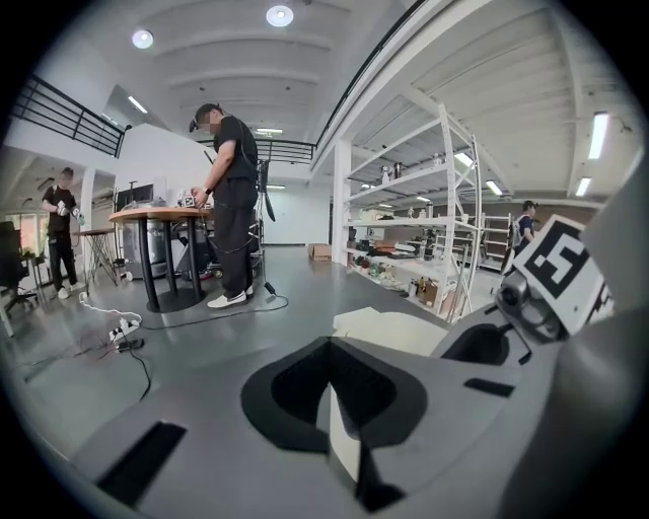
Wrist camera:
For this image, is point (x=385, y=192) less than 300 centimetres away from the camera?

Yes.

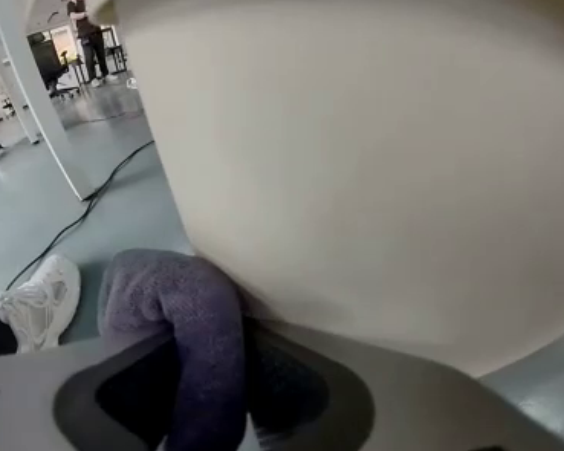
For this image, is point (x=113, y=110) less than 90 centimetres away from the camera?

No.

